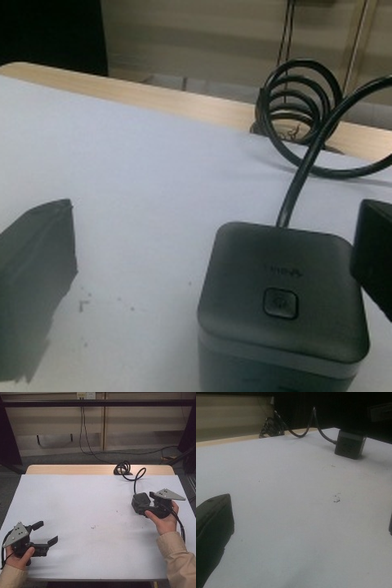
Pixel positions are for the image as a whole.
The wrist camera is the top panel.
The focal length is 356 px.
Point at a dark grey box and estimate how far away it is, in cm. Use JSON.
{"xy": [283, 314], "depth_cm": 12.7}
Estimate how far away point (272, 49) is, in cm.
133.9
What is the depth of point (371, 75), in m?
1.231
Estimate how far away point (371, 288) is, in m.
0.098
